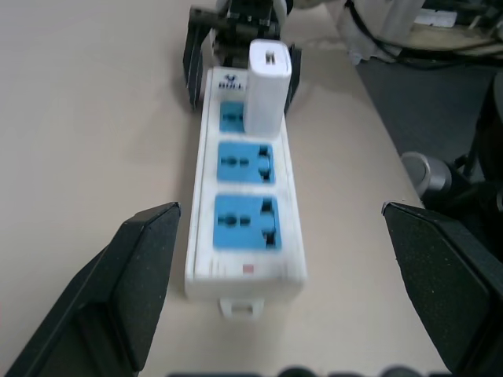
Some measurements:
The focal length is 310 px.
Could you tell me how long the charger @ x=267, y=86 is in the real world?
=> 0.055 metres
Teleop here, how wide is the charger @ x=267, y=86 so I can set the jaws?
=> 0.023 metres
Find the depth of the strip @ x=246, y=228.
=> 0.154 metres
What's the camera's distance to the charger @ x=267, y=86?
=> 0.167 metres
